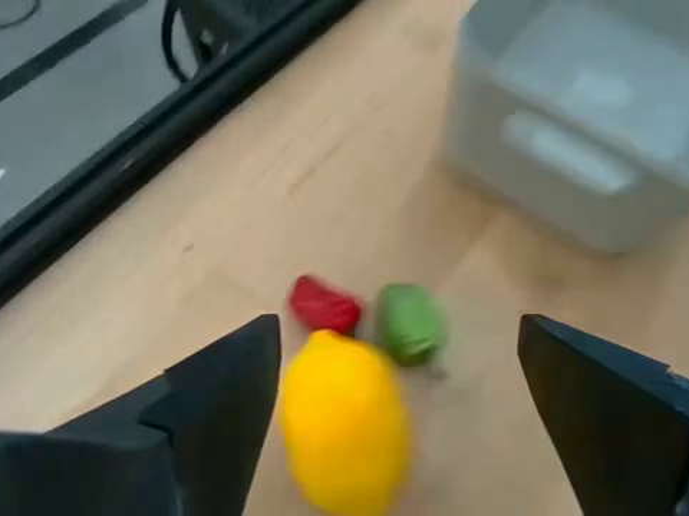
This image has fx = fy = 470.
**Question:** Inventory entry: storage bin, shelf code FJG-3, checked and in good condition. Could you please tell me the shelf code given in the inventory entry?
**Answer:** The shelf code is FJG-3.

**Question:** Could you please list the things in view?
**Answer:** In view are a yellow lemon-like object, a small red object, a small green object, a grey container, two dark gripper fingers, a black edge and a cable on a wooden surface.

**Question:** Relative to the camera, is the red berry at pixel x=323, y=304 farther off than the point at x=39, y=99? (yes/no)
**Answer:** no

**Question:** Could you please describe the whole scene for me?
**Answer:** A light wooden surface is seen from between two dark gripper fingers, with a yellow lemon-like object, a small red object and a small green object close together. A grey container with an opening in its side stands at the upper right. At the upper left, a black edge borders a grey area with a dark item and a cable.

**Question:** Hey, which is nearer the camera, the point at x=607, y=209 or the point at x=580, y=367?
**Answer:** the point at x=580, y=367

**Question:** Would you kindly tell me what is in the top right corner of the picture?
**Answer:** A grey open container

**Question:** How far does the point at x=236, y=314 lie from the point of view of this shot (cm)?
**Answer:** 22.4 cm

